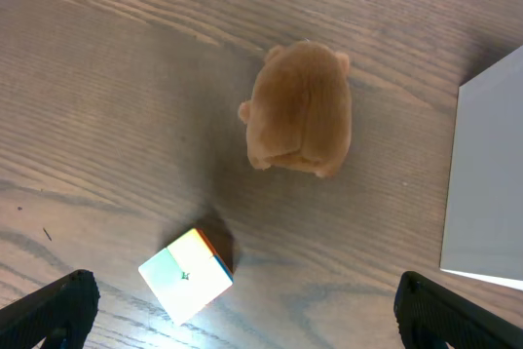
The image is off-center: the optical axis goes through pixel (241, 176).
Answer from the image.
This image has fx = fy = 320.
**Question:** What are the components, in centimetres, of the vector that starts at the fingertips and ends at the plush? Use camera axes x right, y down, z forward.
**Answer:** (3.8, -7.9, 13.2)

